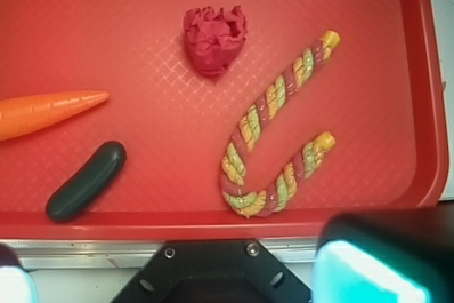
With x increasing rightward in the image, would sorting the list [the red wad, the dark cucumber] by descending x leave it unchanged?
Yes.
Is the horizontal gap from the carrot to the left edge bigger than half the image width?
No.
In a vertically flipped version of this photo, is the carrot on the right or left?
Left.
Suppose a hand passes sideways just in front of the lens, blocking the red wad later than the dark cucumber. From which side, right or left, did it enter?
Left.
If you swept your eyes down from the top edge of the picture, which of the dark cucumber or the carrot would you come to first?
The carrot.
